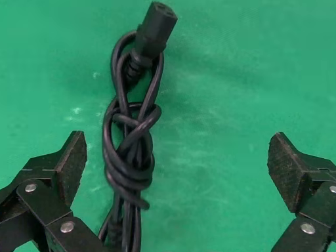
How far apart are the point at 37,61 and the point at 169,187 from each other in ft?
0.477

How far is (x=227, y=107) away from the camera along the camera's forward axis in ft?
0.793

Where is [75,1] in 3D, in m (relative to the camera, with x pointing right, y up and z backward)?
(-0.068, 0.091, -0.207)

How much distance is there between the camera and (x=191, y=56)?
23.0 centimetres

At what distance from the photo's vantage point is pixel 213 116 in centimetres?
24.1

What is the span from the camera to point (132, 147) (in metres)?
0.199

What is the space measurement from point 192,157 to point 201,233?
2.80 inches

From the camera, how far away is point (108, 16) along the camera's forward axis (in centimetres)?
21.1

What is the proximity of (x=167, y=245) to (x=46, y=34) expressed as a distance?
201 millimetres

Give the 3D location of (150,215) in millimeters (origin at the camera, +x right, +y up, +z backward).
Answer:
(-15, -77, -246)

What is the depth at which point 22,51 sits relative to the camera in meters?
0.207

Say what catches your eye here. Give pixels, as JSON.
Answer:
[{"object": "power cord", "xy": [131, 141]}]

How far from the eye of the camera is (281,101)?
0.249 meters

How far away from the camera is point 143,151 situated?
0.681 feet

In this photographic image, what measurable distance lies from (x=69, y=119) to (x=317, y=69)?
0.212 metres
